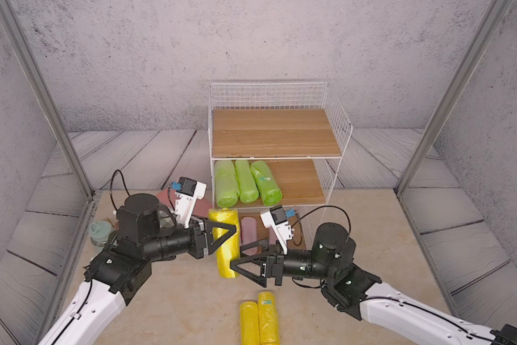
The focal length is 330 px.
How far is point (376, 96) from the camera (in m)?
0.998
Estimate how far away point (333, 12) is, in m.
0.828
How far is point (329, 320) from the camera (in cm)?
92.2
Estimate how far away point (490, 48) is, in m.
0.851
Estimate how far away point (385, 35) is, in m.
0.867
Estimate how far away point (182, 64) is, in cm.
92.7
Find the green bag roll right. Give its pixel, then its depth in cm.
(248, 193), 84.0 cm
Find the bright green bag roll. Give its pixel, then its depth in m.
(271, 194), 0.839 m
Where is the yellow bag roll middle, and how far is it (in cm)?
(250, 327), 85.6 cm
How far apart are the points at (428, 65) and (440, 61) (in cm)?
3.1
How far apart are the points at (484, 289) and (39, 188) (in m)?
1.268
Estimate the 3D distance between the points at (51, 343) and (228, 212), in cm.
36.2
